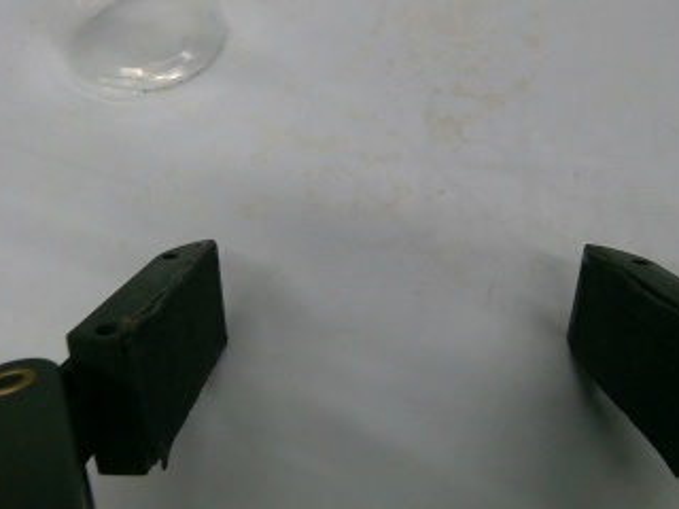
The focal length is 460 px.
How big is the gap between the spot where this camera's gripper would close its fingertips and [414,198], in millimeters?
24

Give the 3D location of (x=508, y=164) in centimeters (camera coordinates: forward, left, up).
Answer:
(12.6, -4.7, 2.5)

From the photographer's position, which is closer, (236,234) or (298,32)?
(236,234)

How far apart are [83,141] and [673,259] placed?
0.524 ft

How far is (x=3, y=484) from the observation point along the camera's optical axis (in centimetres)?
4.1

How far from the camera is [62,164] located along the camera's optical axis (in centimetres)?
12.6

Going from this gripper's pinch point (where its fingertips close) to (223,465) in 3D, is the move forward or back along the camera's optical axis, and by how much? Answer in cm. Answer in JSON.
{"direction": "back", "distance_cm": 2.0}

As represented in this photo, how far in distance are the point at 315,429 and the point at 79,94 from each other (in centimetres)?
11.8

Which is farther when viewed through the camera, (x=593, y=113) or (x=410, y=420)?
(x=593, y=113)

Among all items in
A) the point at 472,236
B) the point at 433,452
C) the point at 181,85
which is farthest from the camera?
the point at 181,85

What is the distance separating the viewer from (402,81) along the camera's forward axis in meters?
0.141

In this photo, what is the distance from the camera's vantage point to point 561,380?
9.9cm

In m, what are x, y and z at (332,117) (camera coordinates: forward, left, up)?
(0.134, 0.002, 0.040)

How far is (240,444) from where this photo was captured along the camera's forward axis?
0.094 metres

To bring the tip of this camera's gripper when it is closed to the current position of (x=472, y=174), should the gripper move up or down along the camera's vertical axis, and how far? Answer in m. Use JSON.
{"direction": "up", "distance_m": 0.028}

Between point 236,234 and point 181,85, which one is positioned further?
point 181,85

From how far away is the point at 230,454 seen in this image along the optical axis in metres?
0.093

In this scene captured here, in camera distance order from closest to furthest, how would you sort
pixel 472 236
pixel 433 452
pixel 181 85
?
1. pixel 433 452
2. pixel 472 236
3. pixel 181 85

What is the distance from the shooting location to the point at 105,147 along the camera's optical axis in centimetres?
12.9

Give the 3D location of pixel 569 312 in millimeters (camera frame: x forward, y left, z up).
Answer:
(106, -54, -14)

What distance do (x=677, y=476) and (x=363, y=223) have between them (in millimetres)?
79

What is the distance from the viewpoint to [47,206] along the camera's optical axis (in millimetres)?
120

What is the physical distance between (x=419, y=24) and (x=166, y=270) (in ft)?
0.410

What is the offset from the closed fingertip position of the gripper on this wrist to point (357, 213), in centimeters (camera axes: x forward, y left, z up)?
(0.7, 0.9, 1.7)

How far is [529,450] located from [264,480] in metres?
0.054

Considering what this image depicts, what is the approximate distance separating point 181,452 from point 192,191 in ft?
0.208

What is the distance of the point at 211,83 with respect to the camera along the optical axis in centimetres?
14.0
